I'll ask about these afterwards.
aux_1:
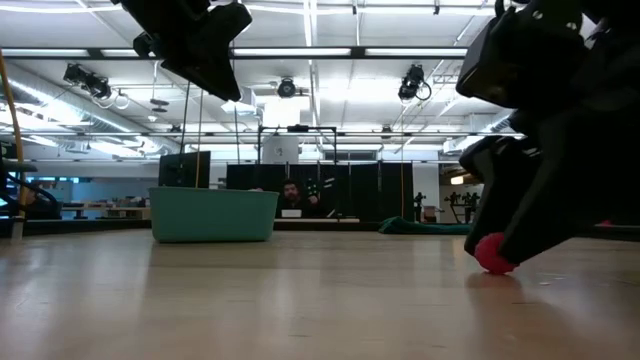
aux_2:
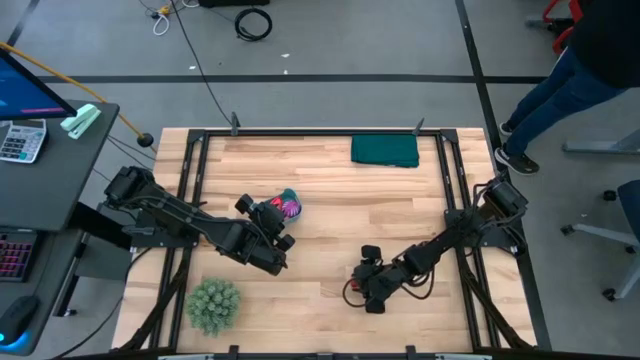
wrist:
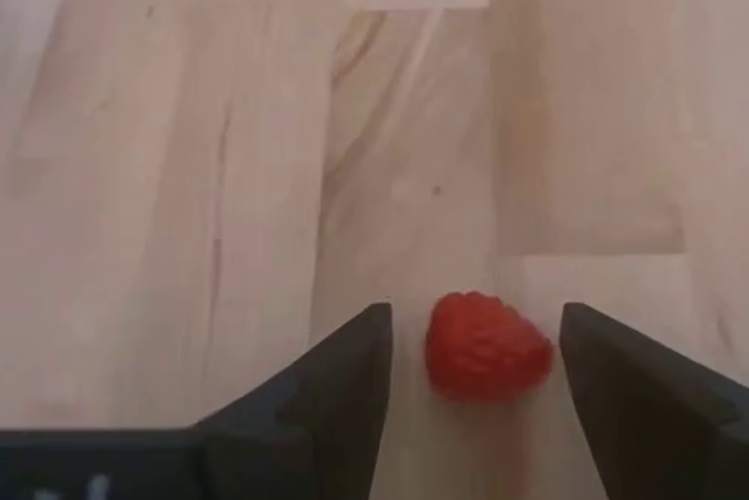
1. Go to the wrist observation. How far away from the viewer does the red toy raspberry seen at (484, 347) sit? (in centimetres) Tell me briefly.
The distance from the camera to the red toy raspberry seen at (484, 347) is 10.5 cm.
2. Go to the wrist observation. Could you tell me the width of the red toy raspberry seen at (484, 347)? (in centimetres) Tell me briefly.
The true width of the red toy raspberry seen at (484, 347) is 2.8 cm.
